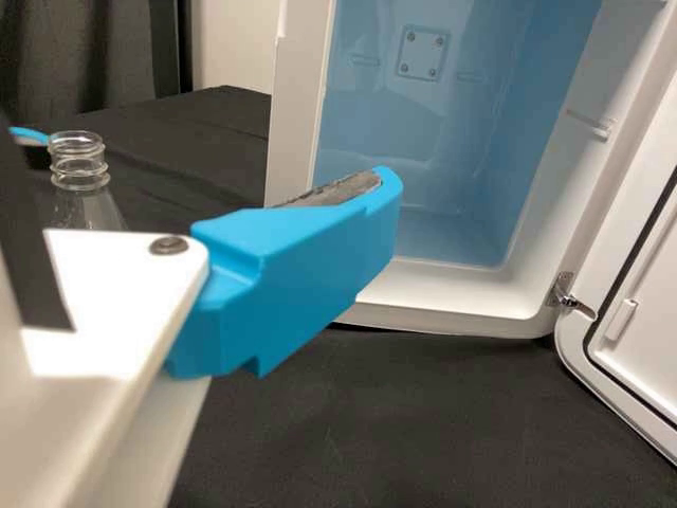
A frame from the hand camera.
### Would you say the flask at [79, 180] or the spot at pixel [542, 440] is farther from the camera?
The spot at pixel [542, 440]

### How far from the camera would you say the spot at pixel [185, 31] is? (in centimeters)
100.8 centimeters

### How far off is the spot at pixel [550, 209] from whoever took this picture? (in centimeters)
39.3 centimeters

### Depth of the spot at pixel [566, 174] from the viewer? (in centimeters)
37.3 centimeters

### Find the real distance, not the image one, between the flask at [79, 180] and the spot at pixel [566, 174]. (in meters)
0.353 meters

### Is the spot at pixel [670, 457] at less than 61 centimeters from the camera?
Yes

